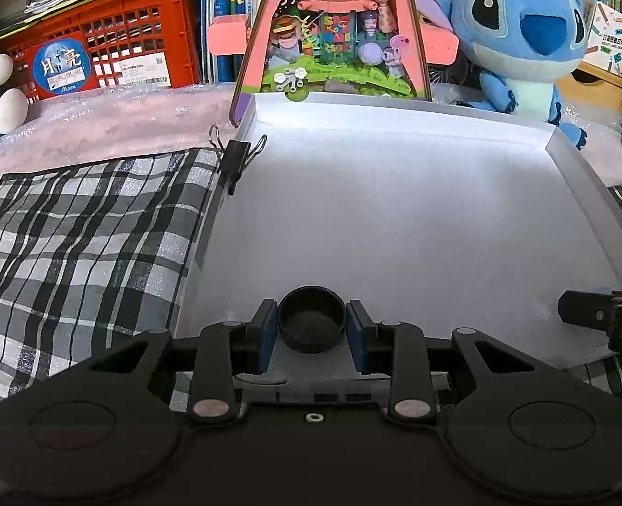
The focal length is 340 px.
For the point at (496, 204) versus the round black cap at (312, 320), the deeper object is the point at (496, 204).
For the white tray at (583, 175) versus the red crate at (109, 55), the deeper object is the red crate.
For the point at (160, 320) versus the plaid cloth at (77, 235), the deeper object is the plaid cloth at (77, 235).
